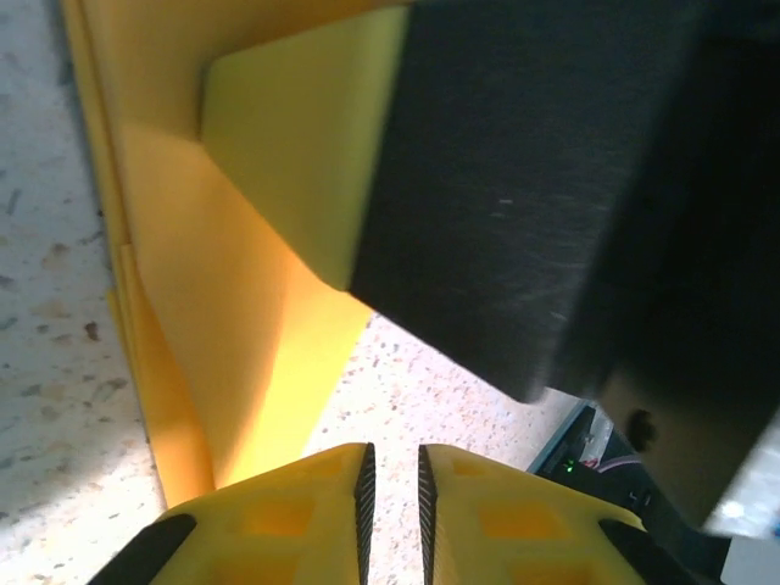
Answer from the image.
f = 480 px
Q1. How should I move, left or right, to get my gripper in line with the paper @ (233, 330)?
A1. In the photo, the paper @ (233, 330) is found to the left of the gripper.

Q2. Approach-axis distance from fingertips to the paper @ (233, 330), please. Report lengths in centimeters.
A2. The axial distance from the jaws to the paper @ (233, 330) is 1.8 centimeters.

